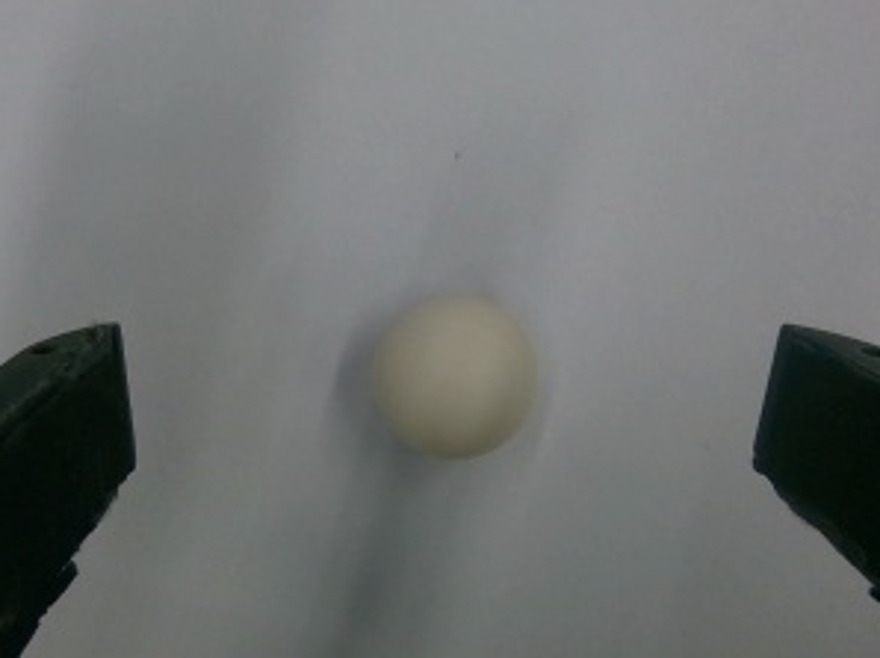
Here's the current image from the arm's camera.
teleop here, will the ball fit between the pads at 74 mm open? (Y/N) Y
